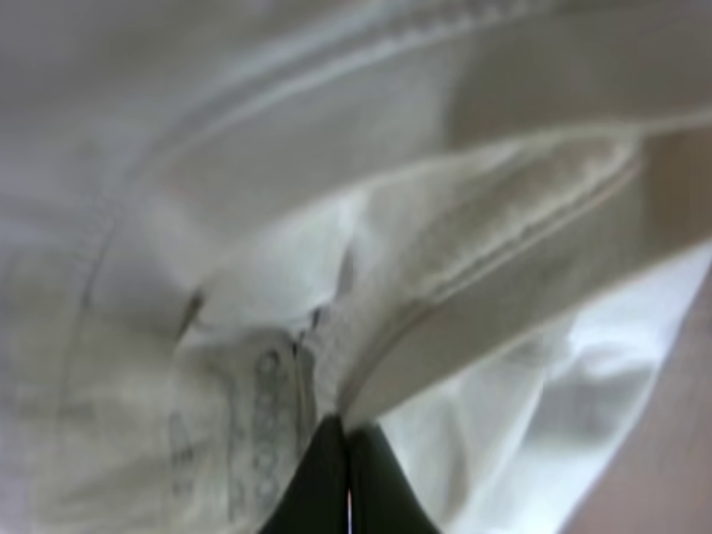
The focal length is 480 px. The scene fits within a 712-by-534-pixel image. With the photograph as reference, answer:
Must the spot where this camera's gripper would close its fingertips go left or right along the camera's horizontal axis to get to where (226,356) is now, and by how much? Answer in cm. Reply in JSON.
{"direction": "left", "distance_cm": 3.2}

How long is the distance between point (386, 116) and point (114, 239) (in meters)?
0.067

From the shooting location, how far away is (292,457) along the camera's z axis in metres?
0.133

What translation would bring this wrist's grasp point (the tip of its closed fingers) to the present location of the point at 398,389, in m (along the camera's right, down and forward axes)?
(0.012, -0.003, 0.026)

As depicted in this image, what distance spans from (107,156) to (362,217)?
56 mm

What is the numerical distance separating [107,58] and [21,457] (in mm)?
115

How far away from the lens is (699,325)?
13.1 cm

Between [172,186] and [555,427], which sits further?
[555,427]

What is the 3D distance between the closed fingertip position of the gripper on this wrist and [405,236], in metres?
0.046

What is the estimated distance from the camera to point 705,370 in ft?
0.459

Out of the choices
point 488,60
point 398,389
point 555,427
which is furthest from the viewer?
point 555,427

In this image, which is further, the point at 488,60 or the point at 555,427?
the point at 555,427

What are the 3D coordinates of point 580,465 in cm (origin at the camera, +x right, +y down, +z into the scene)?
(7.2, 6.3, 15.3)

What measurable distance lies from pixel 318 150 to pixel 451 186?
31 mm

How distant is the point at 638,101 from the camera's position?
10.1 centimetres

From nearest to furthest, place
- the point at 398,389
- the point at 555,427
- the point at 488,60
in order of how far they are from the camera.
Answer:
the point at 488,60, the point at 398,389, the point at 555,427

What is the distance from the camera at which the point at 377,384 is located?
0.396ft

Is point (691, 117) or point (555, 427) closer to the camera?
point (691, 117)

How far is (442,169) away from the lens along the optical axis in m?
0.106

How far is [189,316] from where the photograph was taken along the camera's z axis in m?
0.119

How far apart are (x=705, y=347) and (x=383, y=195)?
0.104 metres

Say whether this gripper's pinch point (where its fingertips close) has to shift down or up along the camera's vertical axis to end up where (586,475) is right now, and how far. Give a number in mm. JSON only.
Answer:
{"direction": "down", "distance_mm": 34}

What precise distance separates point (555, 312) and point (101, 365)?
0.117 meters

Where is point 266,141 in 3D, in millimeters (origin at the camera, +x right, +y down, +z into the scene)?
(-19, -27, 102)

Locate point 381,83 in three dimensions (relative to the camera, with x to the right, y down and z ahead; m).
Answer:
(0.005, -0.038, 0.099)

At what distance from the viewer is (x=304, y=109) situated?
10.0cm

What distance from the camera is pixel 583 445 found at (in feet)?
0.484
